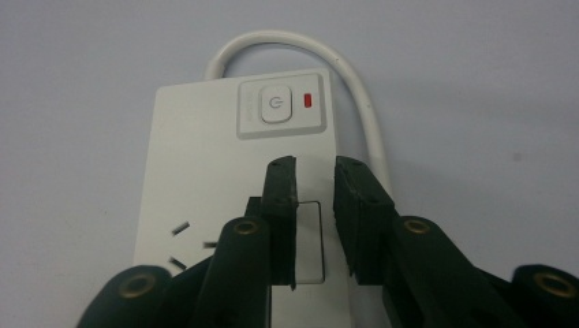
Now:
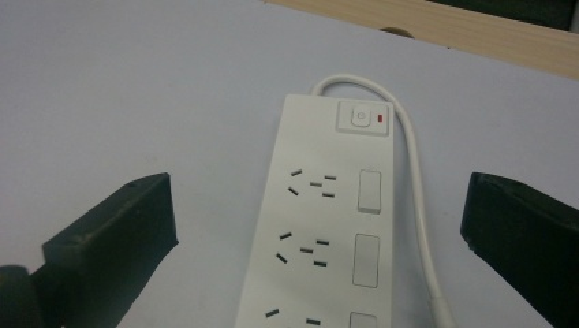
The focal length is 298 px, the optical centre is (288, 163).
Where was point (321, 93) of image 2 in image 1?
[222, 72]
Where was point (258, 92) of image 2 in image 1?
[134, 88]
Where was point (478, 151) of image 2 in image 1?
[479, 115]
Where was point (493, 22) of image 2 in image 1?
out of view
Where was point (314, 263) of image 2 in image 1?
out of view
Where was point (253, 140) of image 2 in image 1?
[132, 169]
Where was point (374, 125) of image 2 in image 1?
[300, 114]
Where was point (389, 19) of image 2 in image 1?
out of view
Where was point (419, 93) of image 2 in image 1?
[374, 37]
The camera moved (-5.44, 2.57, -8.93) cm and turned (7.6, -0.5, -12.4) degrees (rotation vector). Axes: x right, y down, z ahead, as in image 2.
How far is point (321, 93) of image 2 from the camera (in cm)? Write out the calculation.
Match in image 1: (222, 72)
Lens distortion: small
Corrected for the turn = (222, 72) rotated by (-7.6, 0.5, 12.4) degrees = (243, 102)
Disparity in x = 243 − 321 = -78 px
Pixels from centre = 243 − 288 = -45 px
Depth = (focal length × move right − pixels from centre × move ahead) / disparity = (298 × (-5.44) − (-45) × (-8.93)) / (-78) = (-1621.12 − 401.85) / (-78) = -2022.97 / (-78) = 25.9 cm
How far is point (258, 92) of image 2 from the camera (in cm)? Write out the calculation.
Match in image 1: (134, 88)
Lens distortion: small
Corrected for the turn = (134, 88) rotated by (-7.6, 0.5, 12.4) degrees = (157, 99)
Disparity in x = 157 − 258 = -101 px
Pixels from centre = 157 − 288 = -131 px
Depth = (focal length × move right − pixels from centre × move ahead) / disparity = (298 × (-5.44) − (-131) × (-8.93)) / (-101) = (-1621.12 − 1169.83) / (-101) = -2790.95 / (-101) = 27.6 cm
